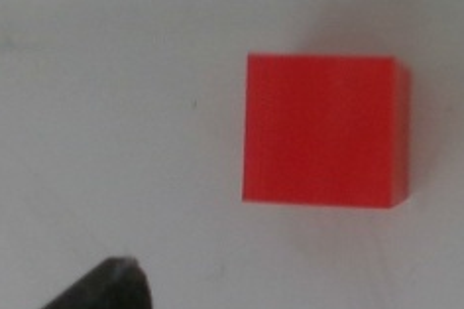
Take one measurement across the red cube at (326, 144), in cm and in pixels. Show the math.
Physical size ≈ 4.7 cm
Endpoints: (324, 204), (329, 56)
Size in pixels = √((329 - 324)² + (204 - 56)²) = 148 px
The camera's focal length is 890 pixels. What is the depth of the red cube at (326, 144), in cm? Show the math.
Depth = focal length · physical size / size in pixels = 890 · 4.7 / 148 = 28.3 cm
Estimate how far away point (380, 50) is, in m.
0.334
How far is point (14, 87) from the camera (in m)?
0.353
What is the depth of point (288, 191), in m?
0.281
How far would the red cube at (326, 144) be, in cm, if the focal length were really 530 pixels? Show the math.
Depth = focal length · physical size / size in pixels = 530 · 4.7 / 148 = 16.8 cm
